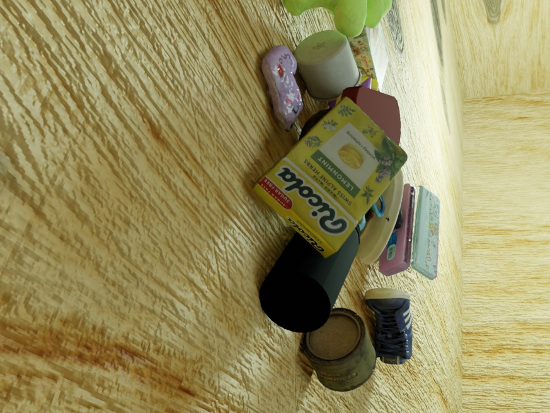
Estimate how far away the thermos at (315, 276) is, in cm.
74.9
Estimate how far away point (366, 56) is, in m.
1.155
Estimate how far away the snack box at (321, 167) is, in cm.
70.3
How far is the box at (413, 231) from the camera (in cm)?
123.0
